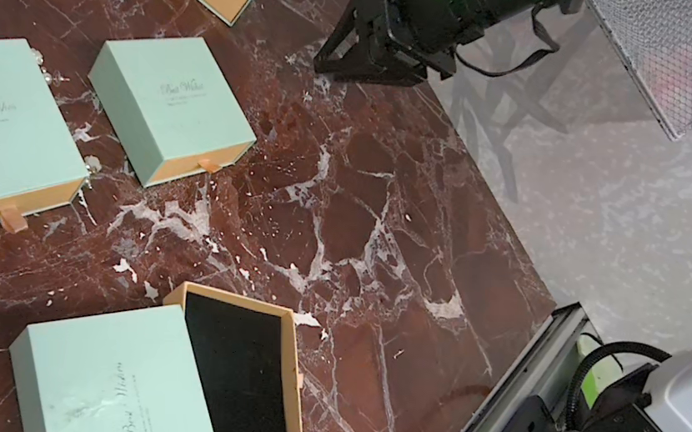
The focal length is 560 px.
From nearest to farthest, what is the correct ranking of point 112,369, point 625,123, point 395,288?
point 112,369, point 395,288, point 625,123

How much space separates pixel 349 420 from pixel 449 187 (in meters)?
0.34

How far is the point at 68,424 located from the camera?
0.812 ft

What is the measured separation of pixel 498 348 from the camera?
0.62 m

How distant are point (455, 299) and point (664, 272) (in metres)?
0.29

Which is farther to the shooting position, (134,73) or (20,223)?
(134,73)

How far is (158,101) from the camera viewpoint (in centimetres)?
37.6

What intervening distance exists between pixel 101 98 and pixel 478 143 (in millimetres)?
559

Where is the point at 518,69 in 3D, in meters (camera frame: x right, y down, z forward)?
(0.203, -0.167, 0.757)

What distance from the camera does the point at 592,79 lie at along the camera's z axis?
2.419 feet

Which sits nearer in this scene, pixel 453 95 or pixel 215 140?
pixel 215 140

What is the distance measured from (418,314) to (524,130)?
343mm

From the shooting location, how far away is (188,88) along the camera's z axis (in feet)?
1.32

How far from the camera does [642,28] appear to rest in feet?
1.97

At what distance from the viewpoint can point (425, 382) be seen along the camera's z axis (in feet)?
1.68

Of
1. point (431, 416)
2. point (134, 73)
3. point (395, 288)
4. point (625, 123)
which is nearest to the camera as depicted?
point (134, 73)

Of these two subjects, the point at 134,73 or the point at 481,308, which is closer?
the point at 134,73

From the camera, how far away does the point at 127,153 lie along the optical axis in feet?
1.25

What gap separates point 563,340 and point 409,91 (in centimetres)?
33.5

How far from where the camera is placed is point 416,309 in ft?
1.80

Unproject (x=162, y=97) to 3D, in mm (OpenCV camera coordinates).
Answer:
(-129, -77, 381)

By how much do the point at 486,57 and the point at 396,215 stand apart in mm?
306

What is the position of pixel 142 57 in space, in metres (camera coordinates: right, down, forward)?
(-0.145, -0.105, 0.384)
